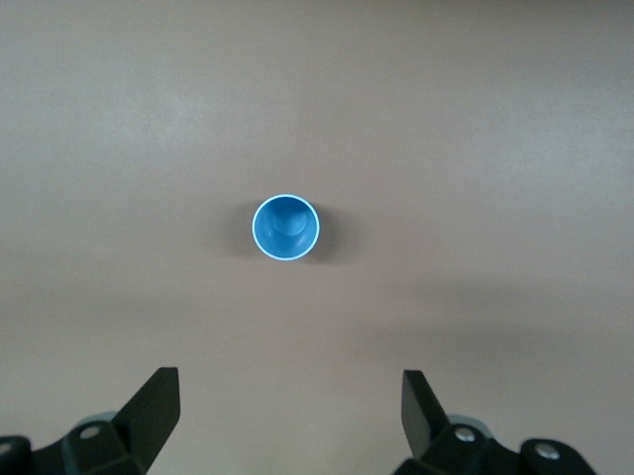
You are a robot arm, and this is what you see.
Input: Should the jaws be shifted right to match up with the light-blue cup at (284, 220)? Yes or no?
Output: No
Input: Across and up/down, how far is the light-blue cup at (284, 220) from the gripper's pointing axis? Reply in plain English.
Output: It's 1.4 in to the left and 1.6 in up.
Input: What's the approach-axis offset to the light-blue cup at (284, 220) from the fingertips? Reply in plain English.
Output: Estimated 15.7 in.
